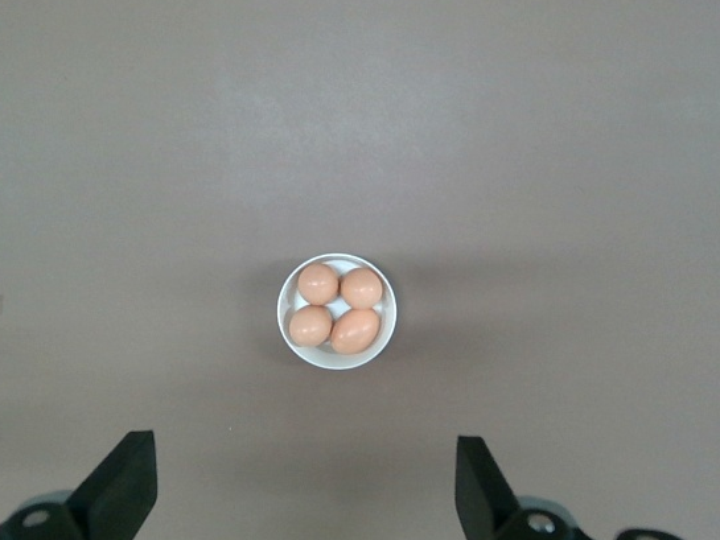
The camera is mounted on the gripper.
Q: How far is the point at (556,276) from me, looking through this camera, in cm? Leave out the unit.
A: 55.4
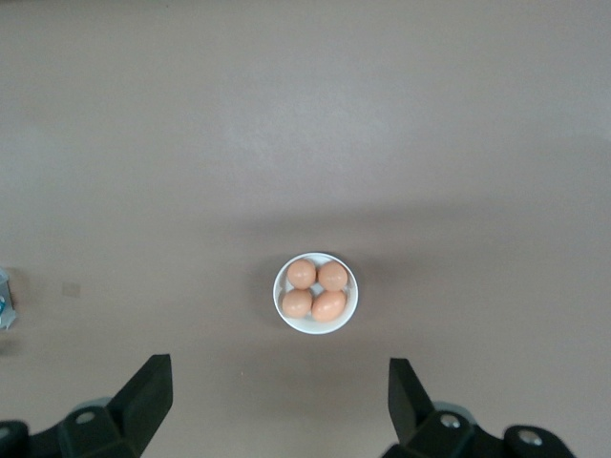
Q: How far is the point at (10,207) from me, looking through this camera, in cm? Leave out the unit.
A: 56.3
